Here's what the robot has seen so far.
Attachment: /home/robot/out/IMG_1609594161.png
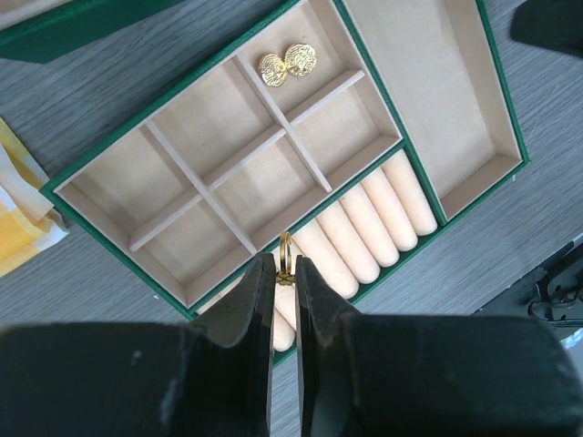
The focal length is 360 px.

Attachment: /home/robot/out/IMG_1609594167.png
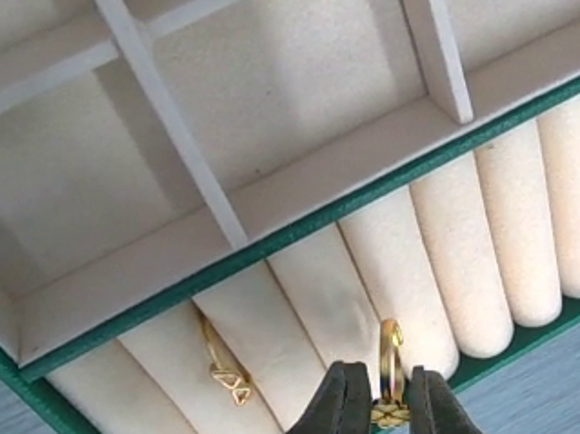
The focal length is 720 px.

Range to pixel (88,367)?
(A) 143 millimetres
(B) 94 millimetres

(A) 143 millimetres

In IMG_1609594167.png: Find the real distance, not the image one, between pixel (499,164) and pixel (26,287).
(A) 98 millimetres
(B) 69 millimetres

(A) 98 millimetres

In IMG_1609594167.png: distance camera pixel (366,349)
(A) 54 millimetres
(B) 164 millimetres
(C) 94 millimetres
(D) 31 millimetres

(B) 164 millimetres

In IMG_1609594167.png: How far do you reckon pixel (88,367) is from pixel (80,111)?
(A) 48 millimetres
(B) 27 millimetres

(A) 48 millimetres

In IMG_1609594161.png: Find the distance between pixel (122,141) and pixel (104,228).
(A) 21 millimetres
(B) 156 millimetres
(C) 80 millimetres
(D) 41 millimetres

(D) 41 millimetres

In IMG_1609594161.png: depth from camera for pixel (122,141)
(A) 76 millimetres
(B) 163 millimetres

(B) 163 millimetres

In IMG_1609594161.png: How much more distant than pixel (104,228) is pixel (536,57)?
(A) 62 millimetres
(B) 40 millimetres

(A) 62 millimetres

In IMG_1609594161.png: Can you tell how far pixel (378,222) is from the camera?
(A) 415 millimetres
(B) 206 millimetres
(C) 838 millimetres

(B) 206 millimetres

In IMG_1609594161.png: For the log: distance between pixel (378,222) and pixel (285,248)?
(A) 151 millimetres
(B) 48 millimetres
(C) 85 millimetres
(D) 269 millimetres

(C) 85 millimetres

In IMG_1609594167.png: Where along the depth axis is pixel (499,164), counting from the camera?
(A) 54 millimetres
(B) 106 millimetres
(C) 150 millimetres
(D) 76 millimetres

(C) 150 millimetres

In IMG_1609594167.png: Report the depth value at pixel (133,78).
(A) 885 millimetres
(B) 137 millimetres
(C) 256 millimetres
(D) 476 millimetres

(B) 137 millimetres

